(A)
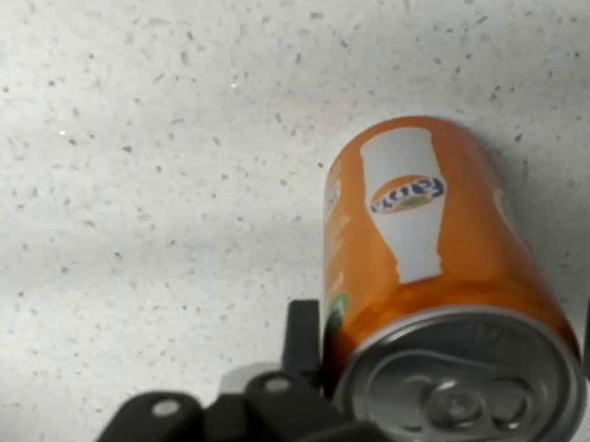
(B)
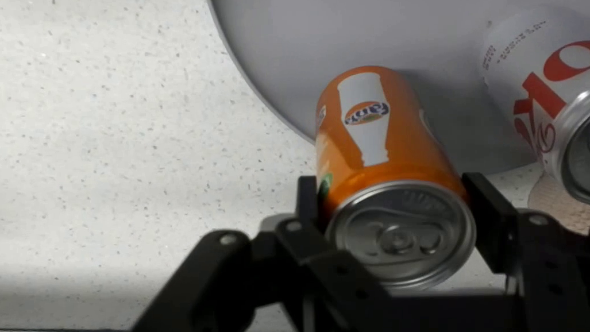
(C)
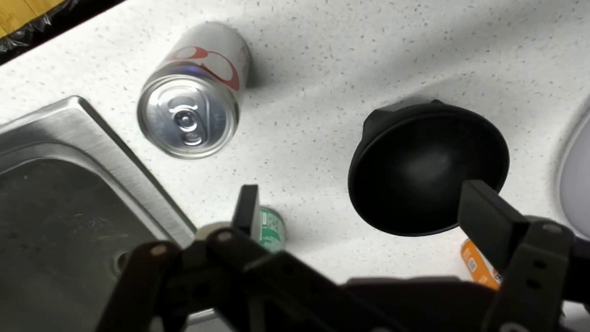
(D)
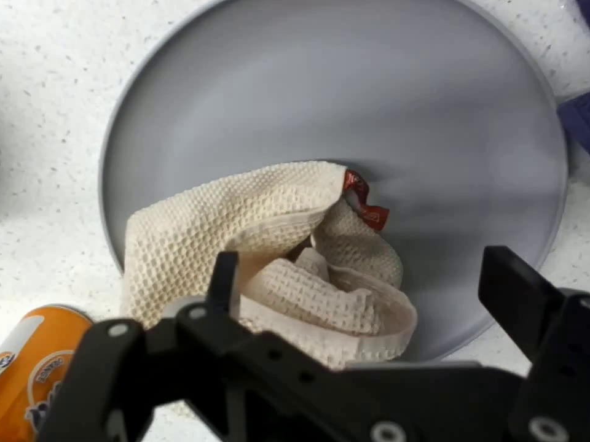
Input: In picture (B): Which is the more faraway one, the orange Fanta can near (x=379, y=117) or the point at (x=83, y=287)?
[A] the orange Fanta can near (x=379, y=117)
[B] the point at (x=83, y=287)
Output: B
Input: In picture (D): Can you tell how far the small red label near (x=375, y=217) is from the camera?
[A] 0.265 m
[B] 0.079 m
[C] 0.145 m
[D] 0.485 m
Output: A
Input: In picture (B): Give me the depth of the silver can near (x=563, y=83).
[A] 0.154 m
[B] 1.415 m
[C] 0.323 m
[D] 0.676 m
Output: A
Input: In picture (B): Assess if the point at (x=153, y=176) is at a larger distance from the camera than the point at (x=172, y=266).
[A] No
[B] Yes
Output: A
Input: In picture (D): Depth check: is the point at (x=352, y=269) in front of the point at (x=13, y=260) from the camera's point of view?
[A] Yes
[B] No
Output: A
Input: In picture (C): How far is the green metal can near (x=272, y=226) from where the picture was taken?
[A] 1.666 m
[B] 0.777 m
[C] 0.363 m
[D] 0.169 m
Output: C
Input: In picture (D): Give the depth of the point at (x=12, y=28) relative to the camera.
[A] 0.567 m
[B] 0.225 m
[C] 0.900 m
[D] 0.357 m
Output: B
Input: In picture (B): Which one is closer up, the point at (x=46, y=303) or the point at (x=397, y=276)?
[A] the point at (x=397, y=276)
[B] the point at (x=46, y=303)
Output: A
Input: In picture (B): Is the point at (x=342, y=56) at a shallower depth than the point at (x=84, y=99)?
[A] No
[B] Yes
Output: B
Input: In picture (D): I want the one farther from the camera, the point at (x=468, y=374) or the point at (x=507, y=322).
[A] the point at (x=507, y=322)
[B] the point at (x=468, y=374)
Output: A
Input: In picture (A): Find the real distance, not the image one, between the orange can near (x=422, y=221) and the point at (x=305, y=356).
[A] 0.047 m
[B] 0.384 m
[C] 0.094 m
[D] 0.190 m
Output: A
